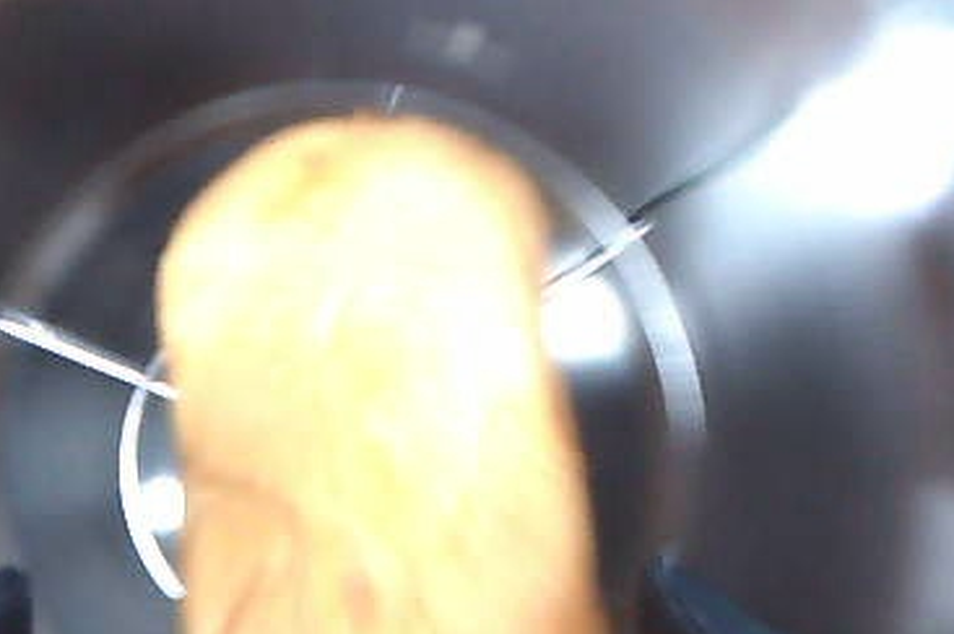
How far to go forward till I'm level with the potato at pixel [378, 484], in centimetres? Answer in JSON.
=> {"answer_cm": 0.7}
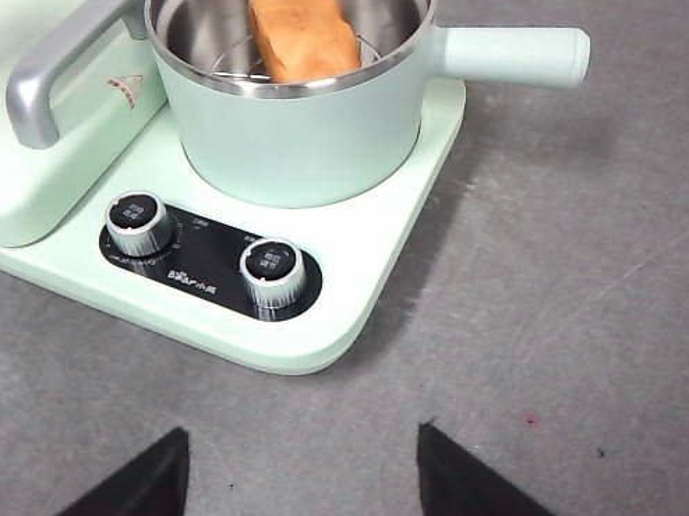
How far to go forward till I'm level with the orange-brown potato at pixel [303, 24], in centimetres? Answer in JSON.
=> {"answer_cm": 25.5}
